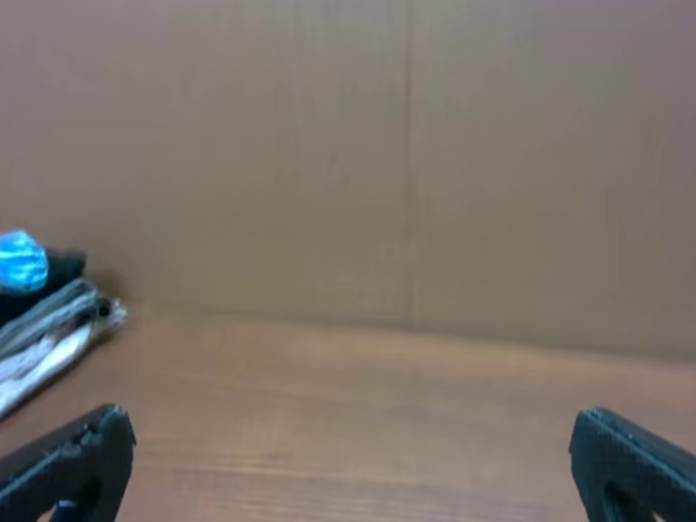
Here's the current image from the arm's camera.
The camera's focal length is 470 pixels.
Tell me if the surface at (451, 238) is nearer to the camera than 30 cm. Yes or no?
no
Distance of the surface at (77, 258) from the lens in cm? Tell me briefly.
The camera is 70.2 cm from the surface at (77, 258).
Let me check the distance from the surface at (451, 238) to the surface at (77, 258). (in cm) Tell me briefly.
Close to 54.9 cm.
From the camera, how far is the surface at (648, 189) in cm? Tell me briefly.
About 54.1 cm.
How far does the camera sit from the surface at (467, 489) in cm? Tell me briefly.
The surface at (467, 489) sits about 45.4 cm away.
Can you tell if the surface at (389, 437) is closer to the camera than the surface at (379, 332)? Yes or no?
yes
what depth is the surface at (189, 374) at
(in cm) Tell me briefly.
Approximately 63.5 cm.
